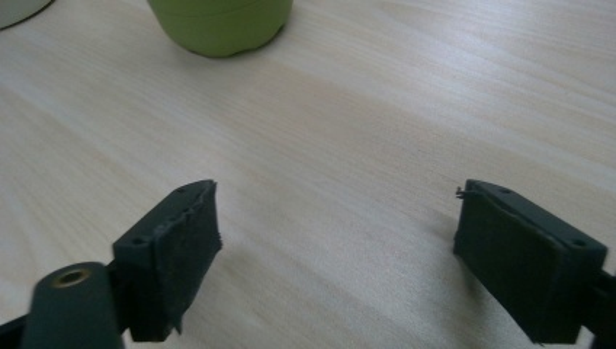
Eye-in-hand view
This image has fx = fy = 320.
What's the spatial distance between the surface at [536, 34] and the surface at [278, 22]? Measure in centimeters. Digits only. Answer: 12.6
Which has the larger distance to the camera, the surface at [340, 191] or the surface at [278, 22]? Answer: surface at [278, 22]
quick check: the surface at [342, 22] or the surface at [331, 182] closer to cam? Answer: surface at [331, 182]
